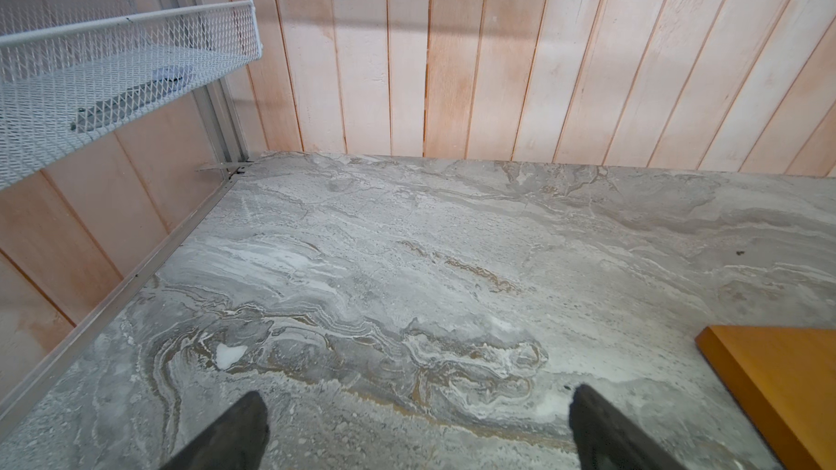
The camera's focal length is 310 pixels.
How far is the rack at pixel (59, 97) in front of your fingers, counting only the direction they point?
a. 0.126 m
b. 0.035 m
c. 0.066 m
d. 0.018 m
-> a
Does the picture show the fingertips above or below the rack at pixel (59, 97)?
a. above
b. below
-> b
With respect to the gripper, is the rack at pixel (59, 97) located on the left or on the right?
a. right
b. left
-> b
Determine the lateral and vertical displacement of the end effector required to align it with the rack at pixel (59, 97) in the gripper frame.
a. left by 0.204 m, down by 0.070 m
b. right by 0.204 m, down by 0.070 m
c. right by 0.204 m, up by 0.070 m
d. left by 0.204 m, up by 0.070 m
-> d
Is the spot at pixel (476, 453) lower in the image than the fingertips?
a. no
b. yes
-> b
